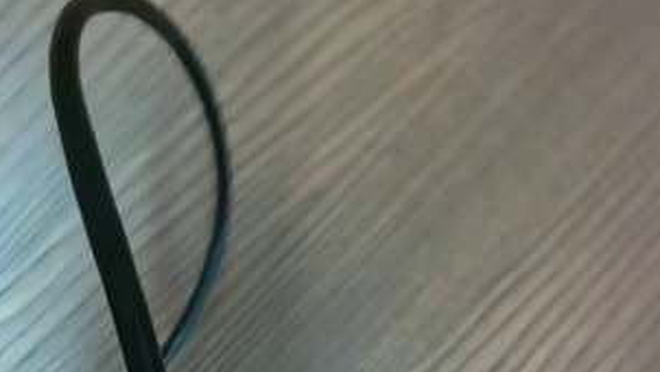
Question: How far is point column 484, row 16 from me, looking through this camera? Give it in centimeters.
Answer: 36.7cm.

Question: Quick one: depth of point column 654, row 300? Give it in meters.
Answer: 0.384m.

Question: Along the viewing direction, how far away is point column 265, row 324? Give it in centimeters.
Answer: 32.3cm.

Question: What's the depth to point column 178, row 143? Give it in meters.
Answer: 0.317m.

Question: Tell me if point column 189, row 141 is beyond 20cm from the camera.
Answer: Yep.

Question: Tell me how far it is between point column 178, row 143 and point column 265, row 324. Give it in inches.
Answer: 3.6in.

